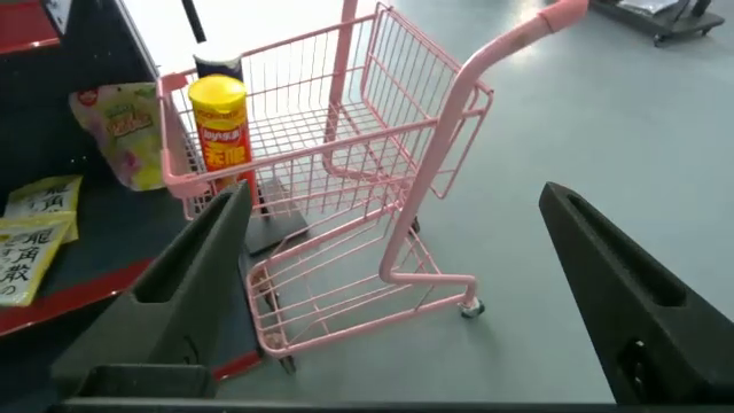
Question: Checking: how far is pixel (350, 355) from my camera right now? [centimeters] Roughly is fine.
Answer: 106 cm.

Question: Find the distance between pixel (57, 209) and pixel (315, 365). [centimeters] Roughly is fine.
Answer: 70 cm.

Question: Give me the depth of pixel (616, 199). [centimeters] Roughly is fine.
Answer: 143 cm.

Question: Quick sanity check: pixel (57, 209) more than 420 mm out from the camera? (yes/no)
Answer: Yes.

